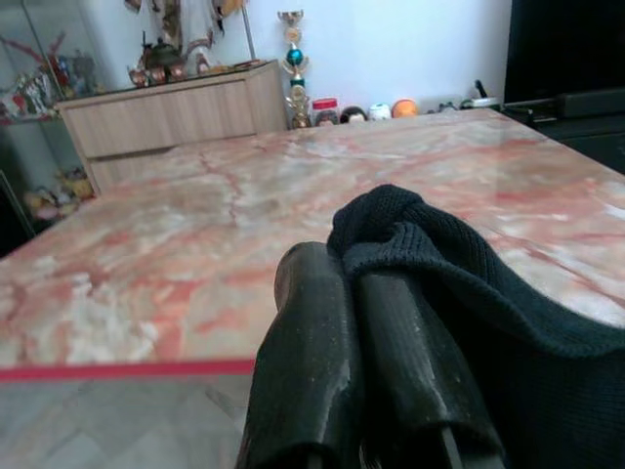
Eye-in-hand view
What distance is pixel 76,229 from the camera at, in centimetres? 64.1 centimetres
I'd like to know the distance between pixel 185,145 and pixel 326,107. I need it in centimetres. 58.3 centimetres
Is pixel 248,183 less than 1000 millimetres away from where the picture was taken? yes
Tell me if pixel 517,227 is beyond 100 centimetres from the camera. no
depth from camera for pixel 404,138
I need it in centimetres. 85.5 centimetres
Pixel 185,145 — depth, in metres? 1.118 metres
